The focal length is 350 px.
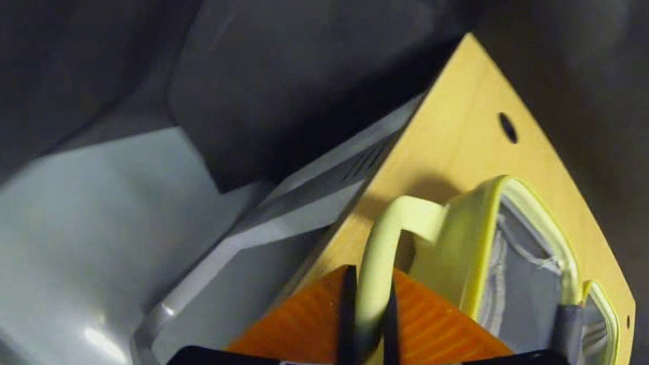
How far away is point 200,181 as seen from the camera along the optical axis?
0.98m

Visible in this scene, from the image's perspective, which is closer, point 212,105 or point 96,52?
point 96,52

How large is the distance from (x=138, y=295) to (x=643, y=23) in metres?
1.23

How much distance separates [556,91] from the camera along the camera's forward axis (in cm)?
48.4

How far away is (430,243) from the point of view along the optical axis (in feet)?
0.67

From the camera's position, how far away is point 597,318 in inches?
13.89

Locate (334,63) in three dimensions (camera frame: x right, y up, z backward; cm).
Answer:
(1.6, 26.1, -63.2)

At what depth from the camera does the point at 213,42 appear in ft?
2.08

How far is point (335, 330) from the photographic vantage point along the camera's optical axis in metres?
0.10

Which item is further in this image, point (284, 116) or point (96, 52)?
point (284, 116)

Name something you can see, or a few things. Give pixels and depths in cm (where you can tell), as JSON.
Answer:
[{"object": "grey frame bar", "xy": [265, 232]}, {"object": "lid", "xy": [534, 259], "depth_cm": 27.5}, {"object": "light grey floor", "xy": [40, 237]}]

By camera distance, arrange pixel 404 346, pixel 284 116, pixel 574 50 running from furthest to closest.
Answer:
pixel 284 116 > pixel 574 50 > pixel 404 346

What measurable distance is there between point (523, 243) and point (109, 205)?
0.95 m

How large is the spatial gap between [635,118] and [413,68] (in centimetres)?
44.5

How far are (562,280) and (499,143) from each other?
243 mm

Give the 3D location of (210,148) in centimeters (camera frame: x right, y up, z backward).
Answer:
(-31.5, 9.5, -90.4)

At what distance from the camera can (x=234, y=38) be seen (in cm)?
62.1

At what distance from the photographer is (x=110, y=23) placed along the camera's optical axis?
45.2cm
